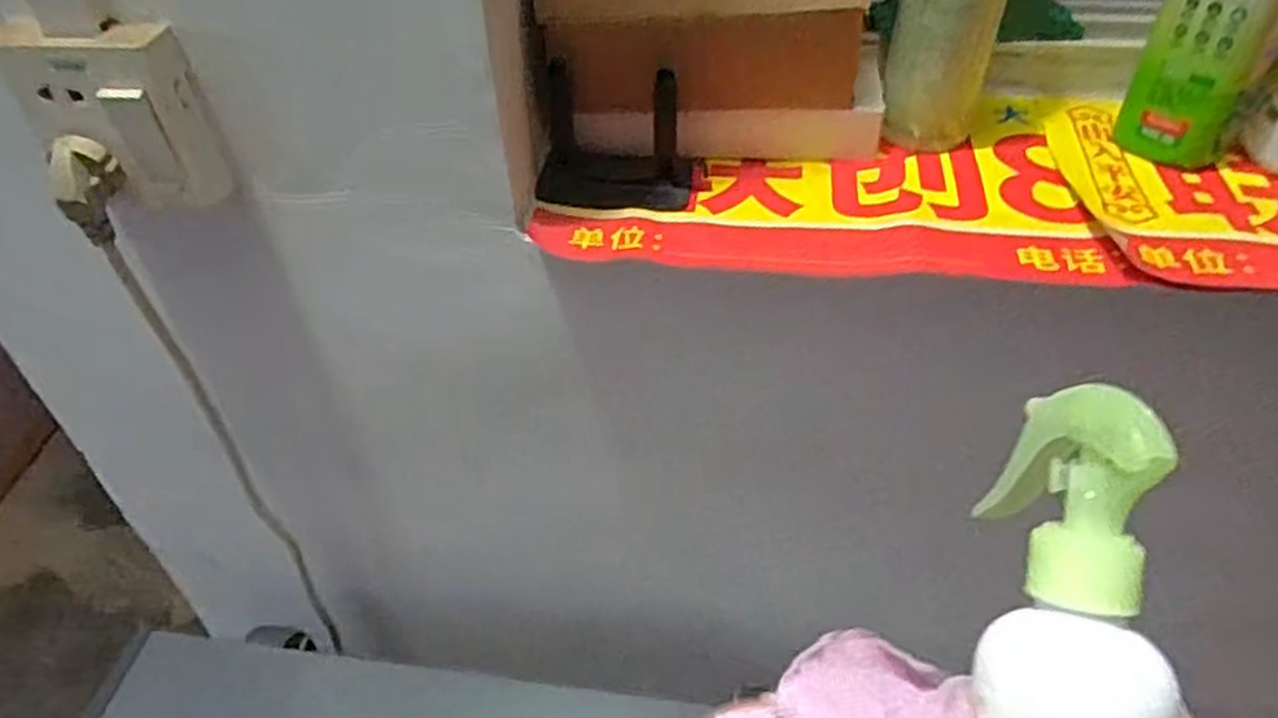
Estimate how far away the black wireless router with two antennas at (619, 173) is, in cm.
47.9
